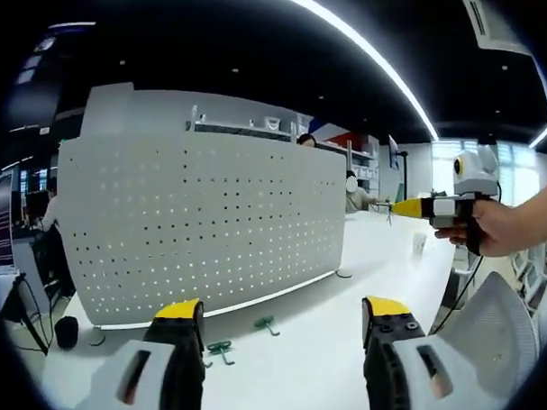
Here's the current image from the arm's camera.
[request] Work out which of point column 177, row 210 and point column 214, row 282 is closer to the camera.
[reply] point column 177, row 210
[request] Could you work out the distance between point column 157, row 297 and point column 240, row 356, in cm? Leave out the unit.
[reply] 19.0
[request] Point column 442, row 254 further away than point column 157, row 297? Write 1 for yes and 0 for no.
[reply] 1
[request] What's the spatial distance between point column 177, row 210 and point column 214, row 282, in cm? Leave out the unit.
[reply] 16.1
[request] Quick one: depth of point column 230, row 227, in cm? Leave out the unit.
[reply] 36.4
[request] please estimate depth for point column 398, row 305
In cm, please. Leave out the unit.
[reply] 8.3
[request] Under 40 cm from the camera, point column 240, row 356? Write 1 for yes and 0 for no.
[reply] 1
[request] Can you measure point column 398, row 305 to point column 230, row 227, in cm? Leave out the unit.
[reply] 32.3
